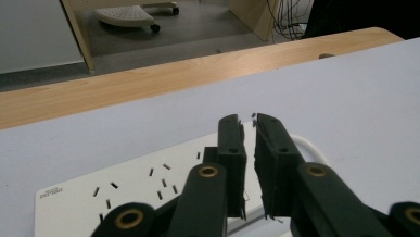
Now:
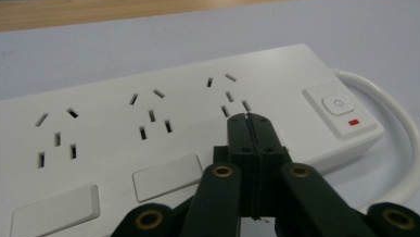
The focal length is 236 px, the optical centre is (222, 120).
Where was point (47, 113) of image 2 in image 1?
[98, 187]
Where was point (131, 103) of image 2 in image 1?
[150, 175]
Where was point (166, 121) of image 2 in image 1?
[173, 185]
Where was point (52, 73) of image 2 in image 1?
[87, 150]
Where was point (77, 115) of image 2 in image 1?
[117, 187]
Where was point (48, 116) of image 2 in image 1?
[99, 189]
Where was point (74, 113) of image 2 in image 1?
[115, 185]
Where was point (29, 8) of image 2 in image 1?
[56, 91]
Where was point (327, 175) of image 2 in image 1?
hidden
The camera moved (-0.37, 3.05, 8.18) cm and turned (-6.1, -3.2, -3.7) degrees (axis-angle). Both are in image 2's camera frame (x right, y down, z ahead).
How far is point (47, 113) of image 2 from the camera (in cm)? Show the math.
Same point in image 1: (98, 187)
Lens distortion: small
Corrected for the turn = (98, 187) rotated by (6.1, 3.2, 3.7) degrees = (114, 152)
Shift in x = 114 - 47 = 67 px
Pixels from centre = 114 - 222 = -108 px
Depth = (focal length × move right - pixels from centre × move ahead) / shift = (236 × (-0.37) - (-108) × 8.18) / 67 = (-87.32 - (-883.44)) / 67 = 796.12 / 67 = 11.9 cm
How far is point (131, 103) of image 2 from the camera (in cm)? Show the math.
Same point in image 1: (150, 175)
Lens distortion: small
Corrected for the turn = (150, 175) rotated by (6.1, 3.2, 3.7) degrees = (163, 144)
Shift in y = 144 - 103 = 41 px
Pixels from centre = 144 - 120 = 24 px
Depth = (focal length × move down - pixels from centre × move ahead) / shift = (236 × 3.05 - 24 × 8.18) / 41 = (719.8 - 196.32) / 41 = 523.48 / 41 = 12.8 cm
